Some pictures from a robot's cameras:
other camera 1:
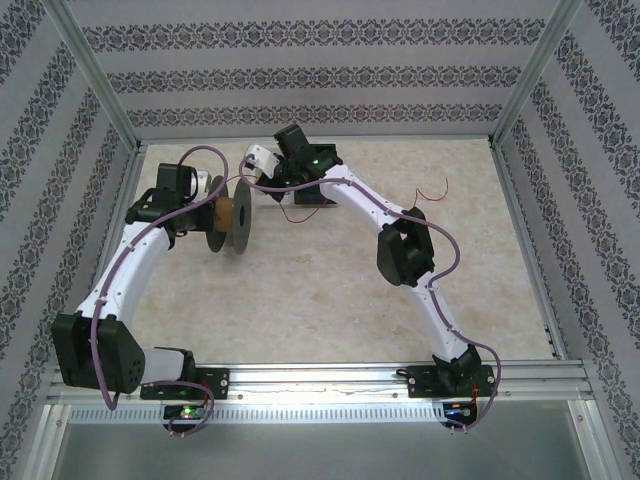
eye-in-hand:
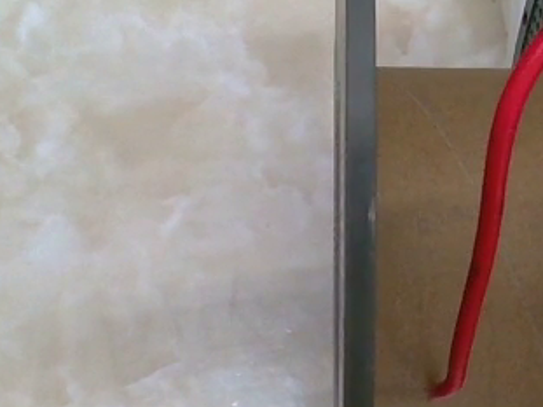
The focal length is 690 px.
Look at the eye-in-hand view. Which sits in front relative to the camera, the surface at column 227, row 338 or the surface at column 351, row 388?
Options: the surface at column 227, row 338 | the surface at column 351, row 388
the surface at column 351, row 388
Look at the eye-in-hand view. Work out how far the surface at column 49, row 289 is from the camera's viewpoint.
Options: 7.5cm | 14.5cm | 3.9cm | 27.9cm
27.9cm
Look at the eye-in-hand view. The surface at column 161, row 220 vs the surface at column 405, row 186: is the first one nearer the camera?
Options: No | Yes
No
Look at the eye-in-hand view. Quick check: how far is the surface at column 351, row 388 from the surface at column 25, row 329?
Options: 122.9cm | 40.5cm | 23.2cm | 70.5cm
23.2cm
